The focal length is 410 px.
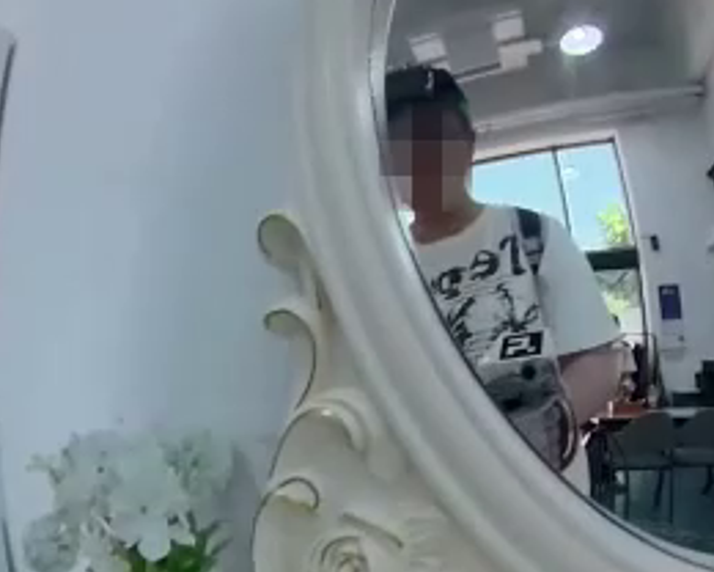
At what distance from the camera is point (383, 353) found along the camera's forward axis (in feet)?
0.748

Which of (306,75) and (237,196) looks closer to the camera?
(306,75)

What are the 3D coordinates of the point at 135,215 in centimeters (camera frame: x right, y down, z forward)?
(-23.6, -8.6, 42.0)

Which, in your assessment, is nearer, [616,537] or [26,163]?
[616,537]

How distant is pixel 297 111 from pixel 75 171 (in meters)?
0.391

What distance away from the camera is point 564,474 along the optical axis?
0.199 metres

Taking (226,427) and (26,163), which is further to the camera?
(26,163)

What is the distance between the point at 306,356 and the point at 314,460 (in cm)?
6.8

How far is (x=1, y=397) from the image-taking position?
1.742 ft

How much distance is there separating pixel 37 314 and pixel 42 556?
44.9 centimetres

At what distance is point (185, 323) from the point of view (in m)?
0.370

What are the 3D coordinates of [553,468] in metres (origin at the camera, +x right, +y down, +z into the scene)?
(0.106, 0.088, 0.199)

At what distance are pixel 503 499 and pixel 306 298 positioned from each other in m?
0.160

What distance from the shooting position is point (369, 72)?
0.280 m

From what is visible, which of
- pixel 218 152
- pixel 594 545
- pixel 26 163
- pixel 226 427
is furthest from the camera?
pixel 26 163

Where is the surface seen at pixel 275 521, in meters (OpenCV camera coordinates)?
(-0.050, 0.156, 0.244)

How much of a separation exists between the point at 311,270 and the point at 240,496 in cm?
19.6

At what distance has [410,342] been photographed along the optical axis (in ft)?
0.732

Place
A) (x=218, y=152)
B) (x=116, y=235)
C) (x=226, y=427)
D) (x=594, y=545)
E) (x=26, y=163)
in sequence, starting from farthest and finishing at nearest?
(x=26, y=163), (x=116, y=235), (x=218, y=152), (x=226, y=427), (x=594, y=545)

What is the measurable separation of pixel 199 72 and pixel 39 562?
0.459m

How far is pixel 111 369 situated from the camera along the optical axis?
407 millimetres

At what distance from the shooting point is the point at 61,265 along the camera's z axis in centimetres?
47.4

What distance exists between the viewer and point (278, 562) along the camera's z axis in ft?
0.781
